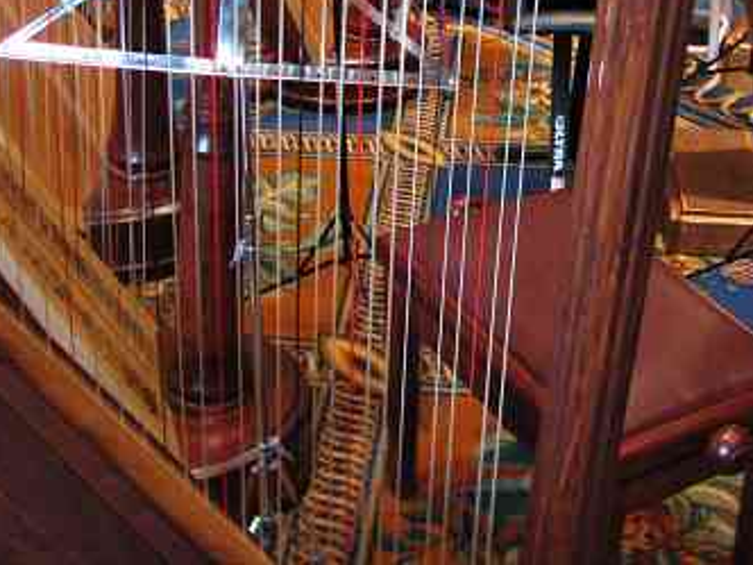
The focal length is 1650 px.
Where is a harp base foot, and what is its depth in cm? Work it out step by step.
Location: (237, 414)
Endpoints: (182, 454), (298, 368)
Size in the image = sqrt((298 - 182)^2 + (454 - 368)^2) = 144 px
Actual size: about 19.7 cm
Depth = focal length * actual size / size in the image = 1650 * 19.7 / 144 = 225.7 cm
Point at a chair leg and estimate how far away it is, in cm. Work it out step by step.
Location: (404, 405)
Endpoints: (400, 311), (404, 495)
Size in the image = sqrt((404 - 400)^2 + (495 - 311)^2) = 184 px
Actual size: about 25.3 cm
Depth = focal length * actual size / size in the image = 1650 * 25.3 / 184 = 226.9 cm
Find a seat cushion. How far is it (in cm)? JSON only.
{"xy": [538, 264], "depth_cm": 216.6}
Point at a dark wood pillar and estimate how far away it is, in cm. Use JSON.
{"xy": [137, 144], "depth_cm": 280.8}
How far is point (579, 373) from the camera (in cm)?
143.0
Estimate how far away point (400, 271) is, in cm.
222.0
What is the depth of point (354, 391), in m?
2.696
